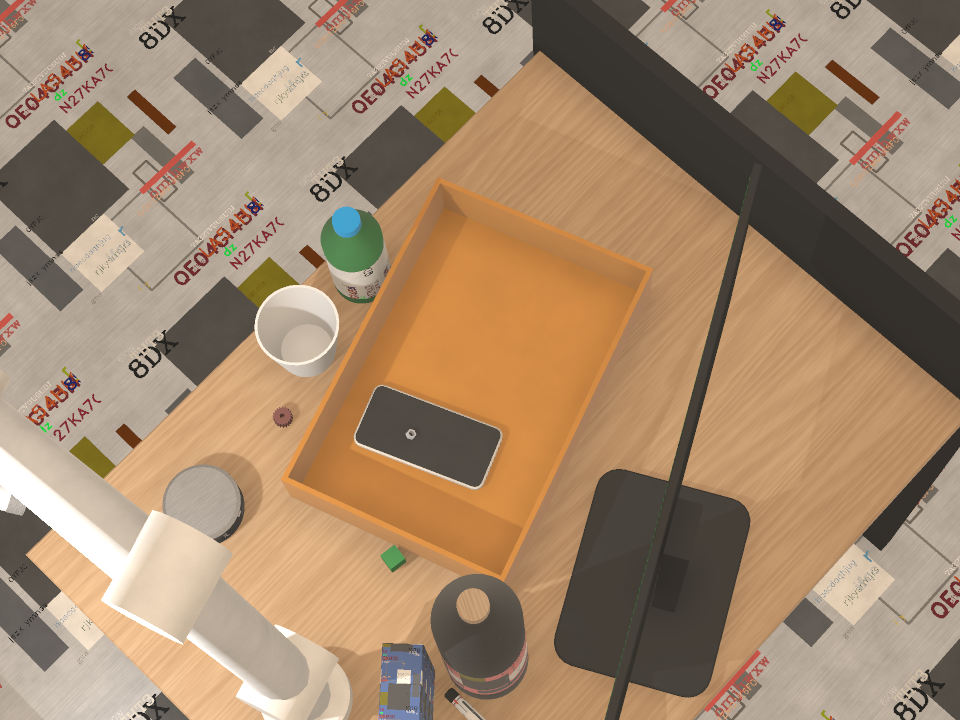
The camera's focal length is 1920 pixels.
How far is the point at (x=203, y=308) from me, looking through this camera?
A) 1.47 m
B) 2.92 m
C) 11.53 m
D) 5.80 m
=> B
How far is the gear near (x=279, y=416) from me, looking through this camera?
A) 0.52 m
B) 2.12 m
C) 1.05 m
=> B
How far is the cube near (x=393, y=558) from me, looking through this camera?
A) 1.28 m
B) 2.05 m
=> B
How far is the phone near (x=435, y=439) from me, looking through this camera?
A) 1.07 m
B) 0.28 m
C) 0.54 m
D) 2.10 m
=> D
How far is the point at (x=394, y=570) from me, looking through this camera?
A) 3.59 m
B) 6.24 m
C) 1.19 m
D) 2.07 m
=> D
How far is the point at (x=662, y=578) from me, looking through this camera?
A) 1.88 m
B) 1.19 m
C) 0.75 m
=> A
